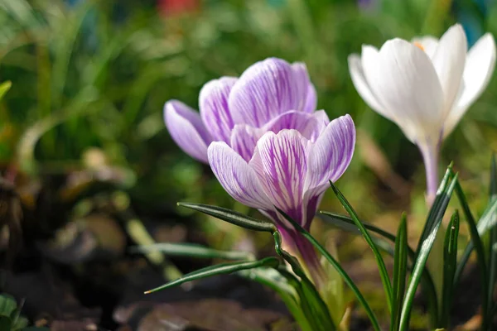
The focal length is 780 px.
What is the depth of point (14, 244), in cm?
35.6
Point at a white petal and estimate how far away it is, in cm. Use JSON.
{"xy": [473, 79], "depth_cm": 28.7}
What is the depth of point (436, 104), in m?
0.275
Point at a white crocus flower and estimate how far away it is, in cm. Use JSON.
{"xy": [425, 85], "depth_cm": 27.1}
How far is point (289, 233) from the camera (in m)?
0.272
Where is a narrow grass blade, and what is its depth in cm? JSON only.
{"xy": [492, 240], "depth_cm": 29.6}
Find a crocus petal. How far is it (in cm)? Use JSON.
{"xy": [327, 161], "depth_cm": 24.9}
